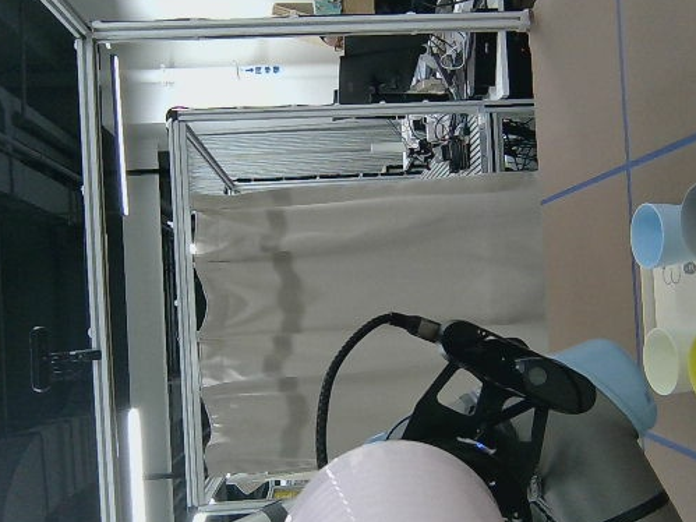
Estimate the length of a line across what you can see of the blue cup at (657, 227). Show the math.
True size ≈ 7.1 cm
Endpoints: (653, 203), (665, 264)
Size in pixels = sqrt((665 - 653)^2 + (264 - 203)^2) = 62 px
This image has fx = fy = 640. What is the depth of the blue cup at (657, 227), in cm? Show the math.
Distance = focal length * true size / size in pixels = 640 * 7.1 / 62 = 73.3 cm
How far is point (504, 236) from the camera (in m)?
1.916
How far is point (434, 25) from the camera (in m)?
1.326
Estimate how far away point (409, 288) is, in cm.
191.4
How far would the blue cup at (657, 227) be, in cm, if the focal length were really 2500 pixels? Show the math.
Distance = focal length * true size / size in pixels = 2500 * 7.1 / 62 = 286.3 cm
